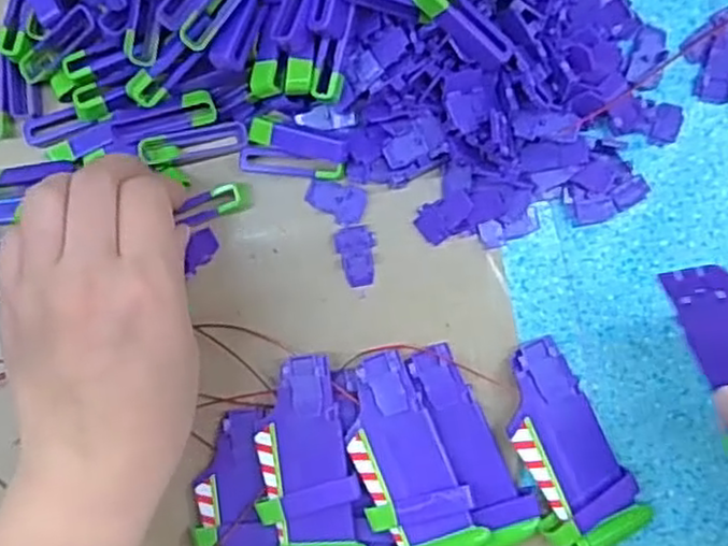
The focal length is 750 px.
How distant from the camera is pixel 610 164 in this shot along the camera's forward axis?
330 mm

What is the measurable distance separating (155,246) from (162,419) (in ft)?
0.207

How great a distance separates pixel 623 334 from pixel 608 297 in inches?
0.70

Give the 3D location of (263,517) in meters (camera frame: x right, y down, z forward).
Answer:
(-0.044, 0.106, 0.328)

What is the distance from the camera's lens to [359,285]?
0.338 meters

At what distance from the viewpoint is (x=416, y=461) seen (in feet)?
1.068

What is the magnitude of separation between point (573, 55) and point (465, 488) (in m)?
0.186

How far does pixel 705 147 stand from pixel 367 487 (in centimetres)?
20.7

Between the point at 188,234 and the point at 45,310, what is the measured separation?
0.077 m

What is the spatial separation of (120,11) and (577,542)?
0.291 m

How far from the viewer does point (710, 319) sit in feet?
0.877

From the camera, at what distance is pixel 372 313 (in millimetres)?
341

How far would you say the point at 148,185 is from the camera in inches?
11.31

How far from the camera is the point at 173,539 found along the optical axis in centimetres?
34.1

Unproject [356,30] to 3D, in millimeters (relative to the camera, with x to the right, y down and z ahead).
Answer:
(-4, -101, 313)

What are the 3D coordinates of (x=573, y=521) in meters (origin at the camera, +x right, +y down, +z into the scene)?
(0.087, 0.104, 0.322)

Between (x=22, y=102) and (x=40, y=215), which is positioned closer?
(x=40, y=215)

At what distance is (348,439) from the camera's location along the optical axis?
32.9cm

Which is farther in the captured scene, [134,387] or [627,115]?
[627,115]

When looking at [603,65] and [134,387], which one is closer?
[134,387]

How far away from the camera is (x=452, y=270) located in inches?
13.24
